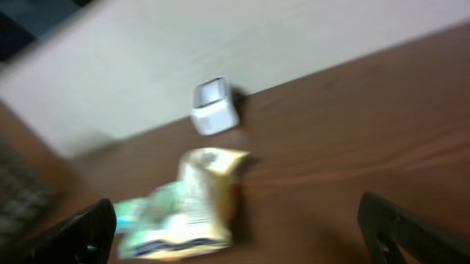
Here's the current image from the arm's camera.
Question: distance from fingertips to the crinkled packet near (x=180, y=231)?
Answer: Something like 0.190 m.

